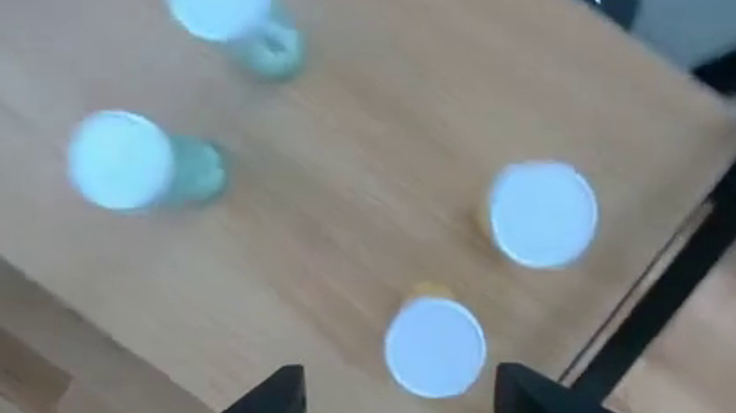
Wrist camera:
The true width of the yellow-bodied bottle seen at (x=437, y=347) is 26 mm.
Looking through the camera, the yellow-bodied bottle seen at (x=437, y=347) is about 152 mm away.
